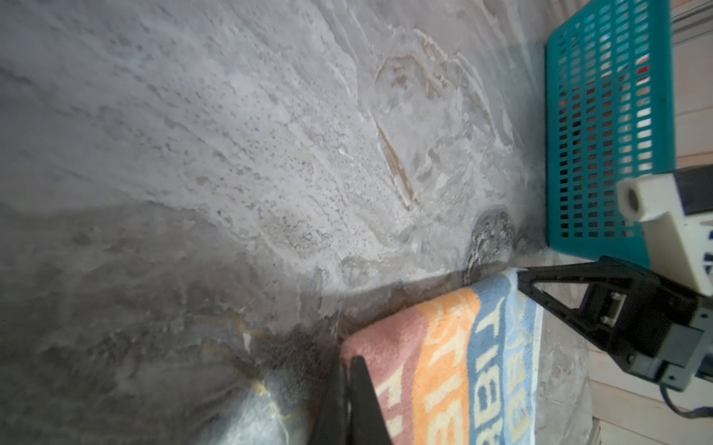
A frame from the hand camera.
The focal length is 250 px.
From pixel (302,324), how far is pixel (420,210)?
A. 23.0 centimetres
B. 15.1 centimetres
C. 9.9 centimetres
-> C
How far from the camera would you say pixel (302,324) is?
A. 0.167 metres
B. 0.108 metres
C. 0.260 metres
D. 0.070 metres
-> B
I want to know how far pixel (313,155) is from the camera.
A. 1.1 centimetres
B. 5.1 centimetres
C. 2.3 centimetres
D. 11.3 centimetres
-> D
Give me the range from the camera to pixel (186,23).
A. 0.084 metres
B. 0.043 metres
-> A
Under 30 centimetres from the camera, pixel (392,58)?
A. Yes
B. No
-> A
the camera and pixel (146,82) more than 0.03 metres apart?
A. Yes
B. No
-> A
